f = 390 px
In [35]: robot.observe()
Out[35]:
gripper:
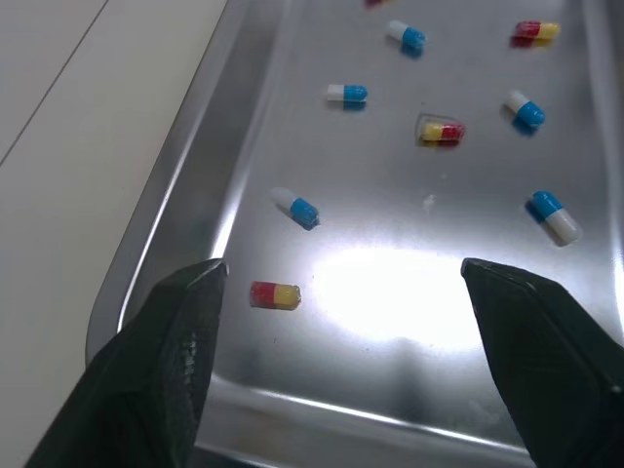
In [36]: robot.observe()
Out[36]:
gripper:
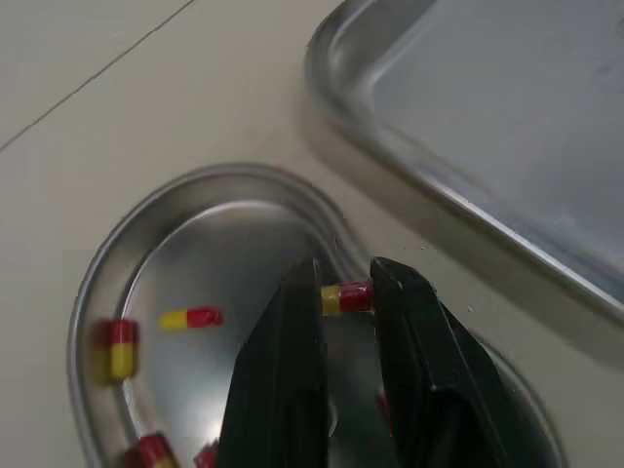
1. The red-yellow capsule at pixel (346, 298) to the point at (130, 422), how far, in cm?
10.1 cm
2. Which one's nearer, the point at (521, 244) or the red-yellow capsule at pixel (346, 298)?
the red-yellow capsule at pixel (346, 298)
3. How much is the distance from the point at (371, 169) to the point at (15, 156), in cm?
19.6 cm
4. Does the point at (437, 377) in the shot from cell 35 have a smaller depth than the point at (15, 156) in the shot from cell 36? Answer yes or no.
yes
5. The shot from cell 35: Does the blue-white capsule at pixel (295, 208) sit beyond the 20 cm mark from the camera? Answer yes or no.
no
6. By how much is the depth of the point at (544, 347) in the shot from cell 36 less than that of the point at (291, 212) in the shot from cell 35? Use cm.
4.1 cm
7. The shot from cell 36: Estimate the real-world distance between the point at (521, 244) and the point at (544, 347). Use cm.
3.7 cm
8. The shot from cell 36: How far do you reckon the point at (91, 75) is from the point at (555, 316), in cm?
27.0 cm
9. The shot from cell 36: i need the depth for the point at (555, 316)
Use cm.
13.6 cm
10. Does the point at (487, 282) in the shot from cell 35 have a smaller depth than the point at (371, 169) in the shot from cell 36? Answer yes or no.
yes
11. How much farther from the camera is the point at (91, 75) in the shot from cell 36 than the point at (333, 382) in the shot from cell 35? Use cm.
8.9 cm
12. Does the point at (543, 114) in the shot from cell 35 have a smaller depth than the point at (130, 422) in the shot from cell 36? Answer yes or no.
no
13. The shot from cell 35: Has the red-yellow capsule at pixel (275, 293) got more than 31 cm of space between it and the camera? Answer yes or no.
no
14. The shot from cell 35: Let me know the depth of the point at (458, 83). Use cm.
20.0 cm
